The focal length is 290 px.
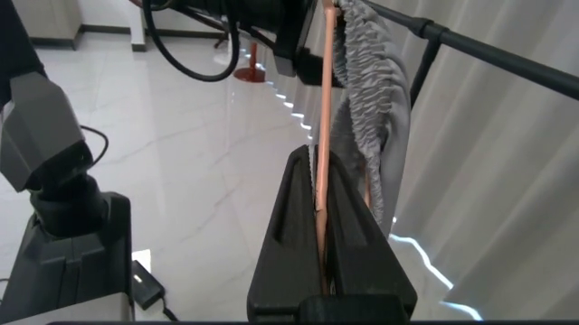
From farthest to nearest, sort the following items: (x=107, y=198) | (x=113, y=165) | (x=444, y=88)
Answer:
(x=113, y=165)
(x=444, y=88)
(x=107, y=198)

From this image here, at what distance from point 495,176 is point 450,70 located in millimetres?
482

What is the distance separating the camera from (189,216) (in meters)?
1.496

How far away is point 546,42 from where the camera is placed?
34.61 inches

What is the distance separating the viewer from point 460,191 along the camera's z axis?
1298 millimetres

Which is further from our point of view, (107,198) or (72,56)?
(72,56)

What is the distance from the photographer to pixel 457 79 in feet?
4.012

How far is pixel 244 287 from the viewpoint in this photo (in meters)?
1.212

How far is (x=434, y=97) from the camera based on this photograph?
1.352 metres

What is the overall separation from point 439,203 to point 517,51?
72.7 centimetres

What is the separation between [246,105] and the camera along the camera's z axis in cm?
254.4

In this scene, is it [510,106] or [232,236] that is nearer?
[510,106]

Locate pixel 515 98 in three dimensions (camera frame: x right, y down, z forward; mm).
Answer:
(831, -226, 1044)

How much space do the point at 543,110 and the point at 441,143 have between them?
0.382m

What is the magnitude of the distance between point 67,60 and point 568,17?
353.5cm

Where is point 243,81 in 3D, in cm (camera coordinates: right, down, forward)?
(-43.4, -80.0, 292.8)

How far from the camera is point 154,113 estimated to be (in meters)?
2.225

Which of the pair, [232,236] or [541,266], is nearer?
[541,266]

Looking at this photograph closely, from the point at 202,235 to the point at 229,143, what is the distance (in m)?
0.797

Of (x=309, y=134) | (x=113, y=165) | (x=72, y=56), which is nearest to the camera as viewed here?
(x=113, y=165)

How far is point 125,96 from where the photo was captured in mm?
2379

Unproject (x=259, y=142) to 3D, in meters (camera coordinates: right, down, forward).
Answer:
(-0.202, -0.139, 2.124)

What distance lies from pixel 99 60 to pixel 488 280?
3508mm
